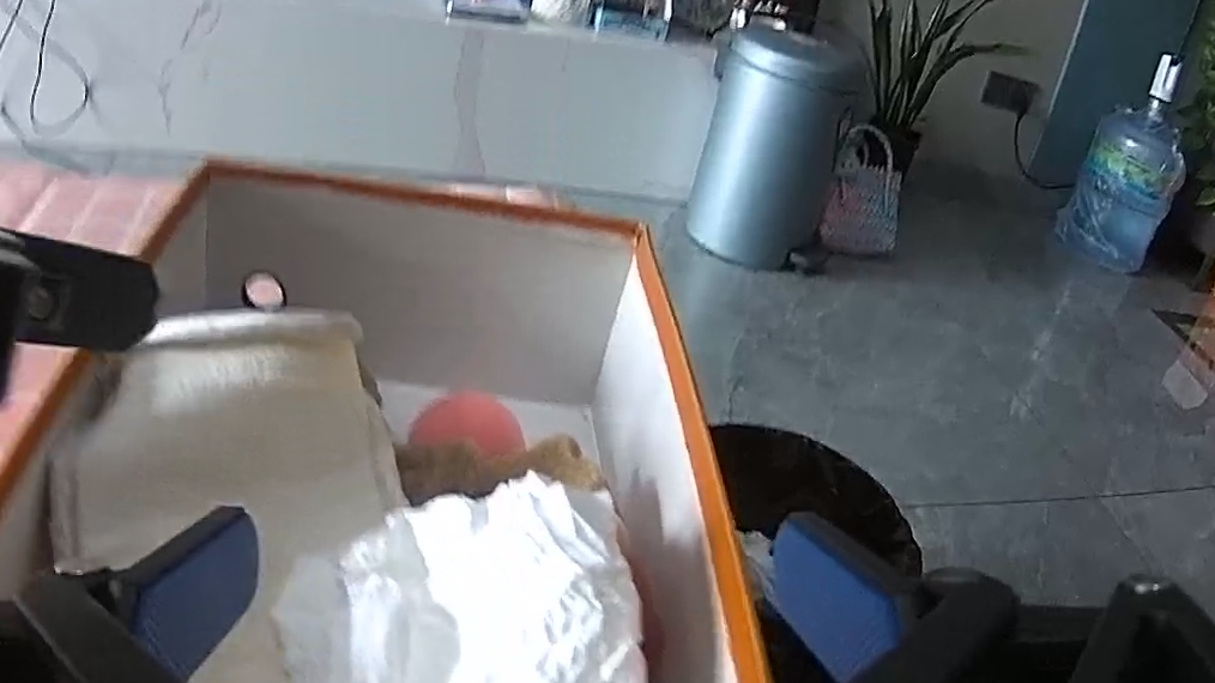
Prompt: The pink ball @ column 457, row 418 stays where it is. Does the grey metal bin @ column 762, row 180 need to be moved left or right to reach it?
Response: Left

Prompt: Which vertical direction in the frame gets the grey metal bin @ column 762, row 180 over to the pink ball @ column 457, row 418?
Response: Down

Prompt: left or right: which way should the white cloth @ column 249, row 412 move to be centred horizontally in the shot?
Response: Right

